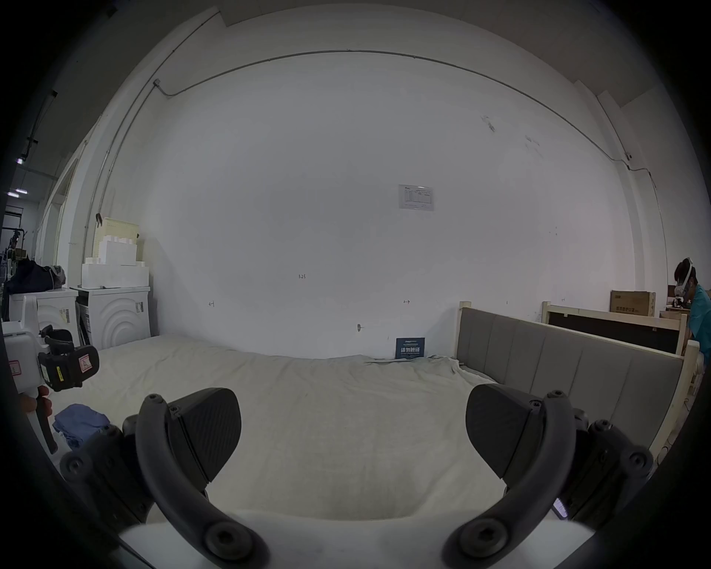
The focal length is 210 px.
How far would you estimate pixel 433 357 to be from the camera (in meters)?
1.127

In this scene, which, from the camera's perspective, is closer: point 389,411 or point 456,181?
point 389,411

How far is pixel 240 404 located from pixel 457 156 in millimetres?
1803

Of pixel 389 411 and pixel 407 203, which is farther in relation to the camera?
pixel 407 203

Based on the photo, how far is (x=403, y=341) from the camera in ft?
3.911

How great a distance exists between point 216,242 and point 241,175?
487 mm

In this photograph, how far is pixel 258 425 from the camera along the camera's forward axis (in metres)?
0.478

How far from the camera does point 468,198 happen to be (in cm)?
118.8

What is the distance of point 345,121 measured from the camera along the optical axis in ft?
3.850

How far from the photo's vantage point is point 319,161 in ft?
3.866

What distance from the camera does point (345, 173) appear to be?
1181 mm

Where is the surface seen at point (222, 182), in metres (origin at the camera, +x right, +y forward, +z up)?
(-0.936, 1.171, 0.722)

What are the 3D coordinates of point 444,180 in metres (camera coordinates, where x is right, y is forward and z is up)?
(0.572, 1.185, 0.678)

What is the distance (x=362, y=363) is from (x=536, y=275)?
1403 mm

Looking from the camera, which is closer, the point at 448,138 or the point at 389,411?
the point at 389,411

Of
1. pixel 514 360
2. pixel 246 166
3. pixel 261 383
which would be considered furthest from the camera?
pixel 246 166

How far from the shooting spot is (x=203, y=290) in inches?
46.45

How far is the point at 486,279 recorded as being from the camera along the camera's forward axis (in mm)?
1193

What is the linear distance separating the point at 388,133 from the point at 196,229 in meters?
1.492

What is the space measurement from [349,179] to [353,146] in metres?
0.253

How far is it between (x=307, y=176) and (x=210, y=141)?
3.282 ft

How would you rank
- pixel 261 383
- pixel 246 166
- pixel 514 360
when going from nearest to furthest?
pixel 514 360, pixel 261 383, pixel 246 166

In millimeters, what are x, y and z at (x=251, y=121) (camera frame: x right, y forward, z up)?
(-802, 1163, 1253)
